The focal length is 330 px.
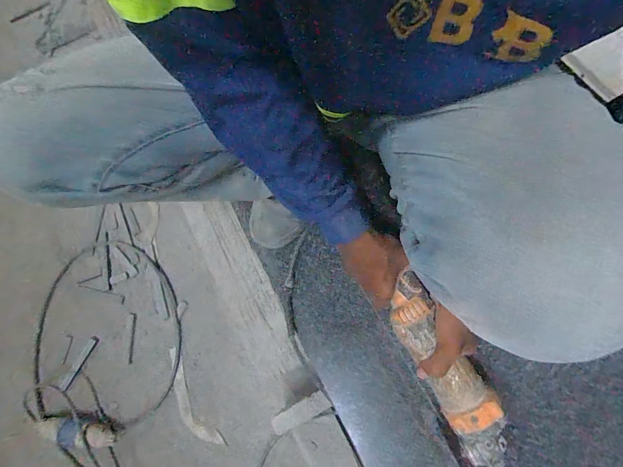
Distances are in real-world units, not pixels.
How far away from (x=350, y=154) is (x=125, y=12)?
0.702 feet

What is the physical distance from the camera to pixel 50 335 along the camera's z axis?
750 mm

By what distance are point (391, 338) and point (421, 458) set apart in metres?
0.177

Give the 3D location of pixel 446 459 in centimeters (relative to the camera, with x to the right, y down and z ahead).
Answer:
(20.0, 33.5, 48.9)

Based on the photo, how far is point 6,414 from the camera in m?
0.864

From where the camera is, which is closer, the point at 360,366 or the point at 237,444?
the point at 360,366

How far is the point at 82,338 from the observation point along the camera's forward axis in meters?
0.747

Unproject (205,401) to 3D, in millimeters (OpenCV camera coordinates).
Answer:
(-224, 355, 696)

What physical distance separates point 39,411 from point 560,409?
0.974m

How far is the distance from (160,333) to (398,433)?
53.9cm

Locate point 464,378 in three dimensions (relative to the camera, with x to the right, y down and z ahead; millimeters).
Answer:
(197, 187, 426)

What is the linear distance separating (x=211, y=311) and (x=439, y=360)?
0.513 m

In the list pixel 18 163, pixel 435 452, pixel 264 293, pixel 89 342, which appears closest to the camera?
pixel 18 163

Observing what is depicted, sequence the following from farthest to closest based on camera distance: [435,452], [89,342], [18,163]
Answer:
[89,342] > [435,452] > [18,163]

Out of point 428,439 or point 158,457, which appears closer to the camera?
point 428,439

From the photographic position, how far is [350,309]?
0.581 m

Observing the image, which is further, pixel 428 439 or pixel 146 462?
pixel 146 462

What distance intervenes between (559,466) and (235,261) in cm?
60.5

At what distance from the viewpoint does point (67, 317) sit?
0.752m

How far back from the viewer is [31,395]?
0.713 meters

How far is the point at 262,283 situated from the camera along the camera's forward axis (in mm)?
624

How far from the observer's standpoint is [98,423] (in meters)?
0.669

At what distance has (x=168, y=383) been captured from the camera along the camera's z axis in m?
0.706
